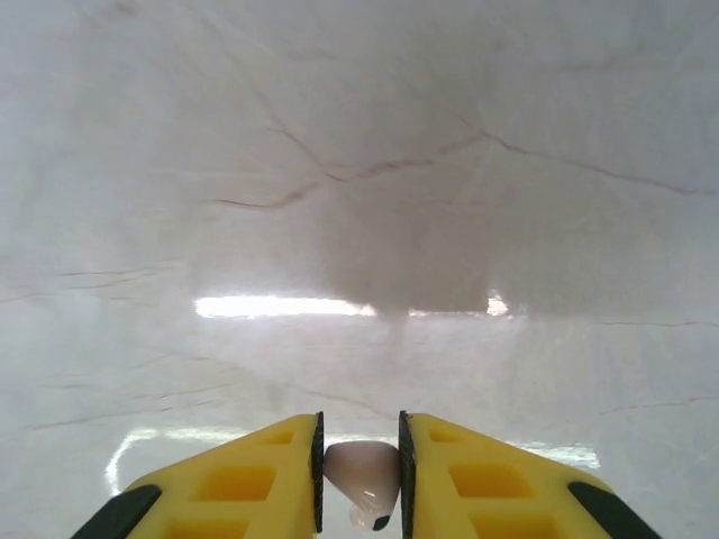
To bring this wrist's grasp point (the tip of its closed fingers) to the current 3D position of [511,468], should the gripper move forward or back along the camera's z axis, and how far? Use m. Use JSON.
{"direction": "back", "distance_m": 0.025}

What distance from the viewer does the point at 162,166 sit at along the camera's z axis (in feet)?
0.36

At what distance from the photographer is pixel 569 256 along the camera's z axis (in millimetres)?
104

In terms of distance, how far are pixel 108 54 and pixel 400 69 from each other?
67 mm

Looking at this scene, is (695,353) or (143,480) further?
(695,353)

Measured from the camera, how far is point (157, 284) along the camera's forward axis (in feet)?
0.41

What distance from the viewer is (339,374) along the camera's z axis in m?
0.13

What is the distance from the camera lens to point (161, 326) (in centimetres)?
13.0

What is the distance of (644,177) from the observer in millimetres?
94

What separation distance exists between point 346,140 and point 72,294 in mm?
95

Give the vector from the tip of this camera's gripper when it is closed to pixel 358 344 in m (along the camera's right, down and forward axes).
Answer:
(0.000, -0.015, 0.030)

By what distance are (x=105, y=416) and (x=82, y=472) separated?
0.03m

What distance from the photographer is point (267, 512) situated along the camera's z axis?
5.6 centimetres

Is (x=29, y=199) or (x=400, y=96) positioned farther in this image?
(x=29, y=199)

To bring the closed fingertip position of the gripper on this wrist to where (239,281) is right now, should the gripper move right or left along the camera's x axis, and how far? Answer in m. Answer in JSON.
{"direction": "left", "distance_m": 0.032}

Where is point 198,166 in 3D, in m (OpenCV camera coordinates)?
(-0.038, -0.026, 0.108)

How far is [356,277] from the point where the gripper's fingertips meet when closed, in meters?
0.04

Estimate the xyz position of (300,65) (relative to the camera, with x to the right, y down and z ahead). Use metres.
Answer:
(-0.012, -0.044, 0.095)

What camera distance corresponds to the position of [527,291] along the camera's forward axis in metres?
0.11

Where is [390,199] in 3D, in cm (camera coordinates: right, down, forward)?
(0.9, -1.7, 10.4)

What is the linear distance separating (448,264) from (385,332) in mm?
26

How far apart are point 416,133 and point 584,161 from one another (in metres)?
0.04

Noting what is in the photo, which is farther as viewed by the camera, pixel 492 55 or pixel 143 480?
pixel 492 55

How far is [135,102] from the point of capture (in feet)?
0.34

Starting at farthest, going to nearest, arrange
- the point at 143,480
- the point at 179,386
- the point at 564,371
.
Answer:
the point at 179,386 > the point at 564,371 > the point at 143,480

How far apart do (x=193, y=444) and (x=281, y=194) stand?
0.311 feet

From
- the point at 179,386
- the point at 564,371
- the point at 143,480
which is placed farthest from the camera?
the point at 179,386
